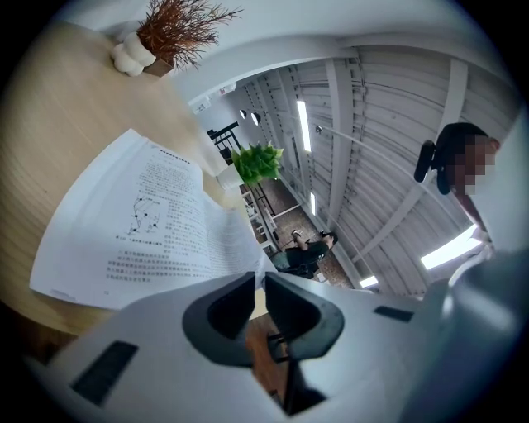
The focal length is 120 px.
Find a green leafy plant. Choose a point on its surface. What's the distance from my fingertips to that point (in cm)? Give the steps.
Where the fingertips would meet: pixel (273, 268), depth ~ 11.0 cm
Green leafy plant: pixel (256, 163), depth ~ 49.2 cm
Forward = object depth - fingertip depth = 49.2 - 11.0 = 38.2 cm
Right of the fingertips ~ -4.1 cm
Down from the fingertips ~ -24.7 cm
Straight-line distance = sqrt(forward**2 + right**2 + down**2) = sqrt(38.2**2 + (-4.1)**2 + (-24.7)**2) = 45.7 cm
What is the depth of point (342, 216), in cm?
355.1
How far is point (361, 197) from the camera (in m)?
2.486
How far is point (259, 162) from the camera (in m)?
0.481
